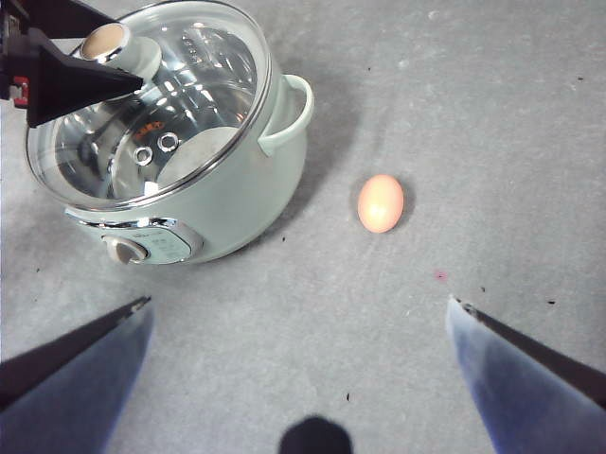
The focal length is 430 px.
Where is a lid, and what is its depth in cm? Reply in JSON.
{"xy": [118, 153], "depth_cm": 44.5}
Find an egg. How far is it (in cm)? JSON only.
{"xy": [382, 194], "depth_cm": 39.5}
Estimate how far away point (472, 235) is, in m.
0.393
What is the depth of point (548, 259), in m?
0.367
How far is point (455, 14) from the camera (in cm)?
51.9
